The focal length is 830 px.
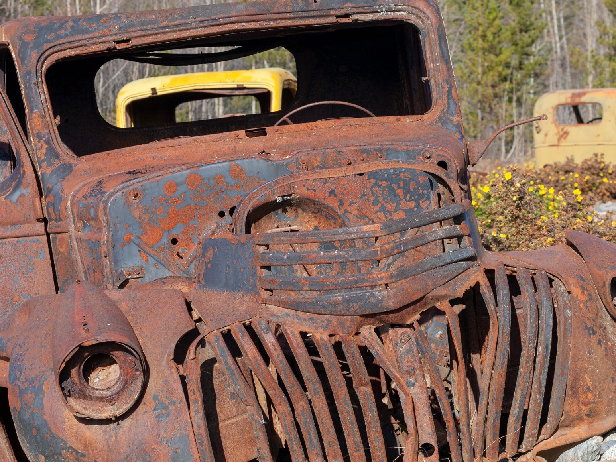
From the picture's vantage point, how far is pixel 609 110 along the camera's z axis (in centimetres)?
1341

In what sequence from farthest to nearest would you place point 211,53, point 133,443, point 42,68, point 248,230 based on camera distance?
point 211,53, point 42,68, point 248,230, point 133,443

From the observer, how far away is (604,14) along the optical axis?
42926 mm

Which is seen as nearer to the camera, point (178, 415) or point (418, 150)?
point (178, 415)

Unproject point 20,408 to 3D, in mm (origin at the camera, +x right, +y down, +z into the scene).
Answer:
(-961, 592, 2738)

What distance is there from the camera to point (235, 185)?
3.31 m

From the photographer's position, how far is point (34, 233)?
355 cm

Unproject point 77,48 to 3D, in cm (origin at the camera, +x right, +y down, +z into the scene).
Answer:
(-107, -85, 382)

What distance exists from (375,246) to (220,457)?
89cm

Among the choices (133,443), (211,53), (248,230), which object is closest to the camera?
(133,443)

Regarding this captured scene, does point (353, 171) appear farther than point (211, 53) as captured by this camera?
No

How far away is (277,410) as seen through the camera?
2.76m

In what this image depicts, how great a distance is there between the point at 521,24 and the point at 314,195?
29.4 metres

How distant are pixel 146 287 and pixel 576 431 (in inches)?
68.4

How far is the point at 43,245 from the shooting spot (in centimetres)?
354

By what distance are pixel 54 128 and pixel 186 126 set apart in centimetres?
99

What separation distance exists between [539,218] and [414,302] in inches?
169

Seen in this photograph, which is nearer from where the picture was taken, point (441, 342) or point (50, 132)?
point (441, 342)

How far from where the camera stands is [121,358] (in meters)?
2.67

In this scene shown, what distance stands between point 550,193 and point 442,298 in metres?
4.47

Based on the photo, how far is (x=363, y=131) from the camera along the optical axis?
3.86 metres

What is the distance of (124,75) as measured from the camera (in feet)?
94.4

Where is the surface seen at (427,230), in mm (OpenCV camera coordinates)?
(451, -1, 3138)
